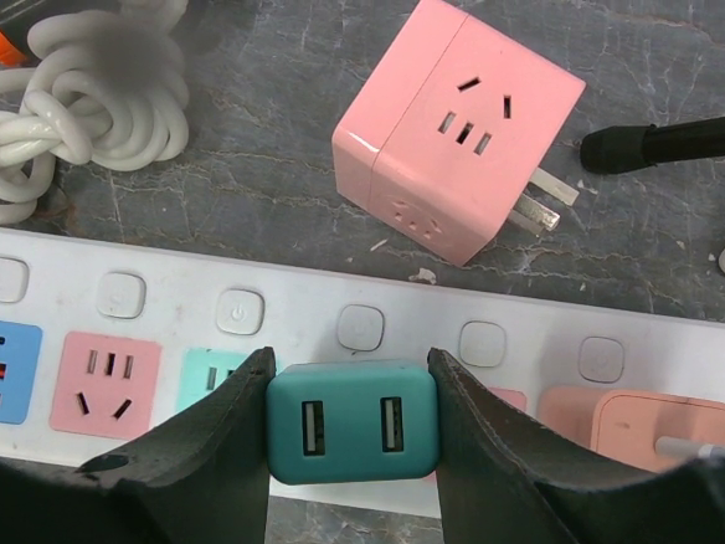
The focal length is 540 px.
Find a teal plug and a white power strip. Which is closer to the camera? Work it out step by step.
Teal plug: at (353, 410), depth ≈ 12.0 cm
White power strip: at (67, 286), depth ≈ 18.5 cm
Compare the depths: 12.0 < 18.5
Closer to the camera: teal plug
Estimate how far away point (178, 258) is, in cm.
18.6
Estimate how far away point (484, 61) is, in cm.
16.4
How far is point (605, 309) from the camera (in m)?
0.186
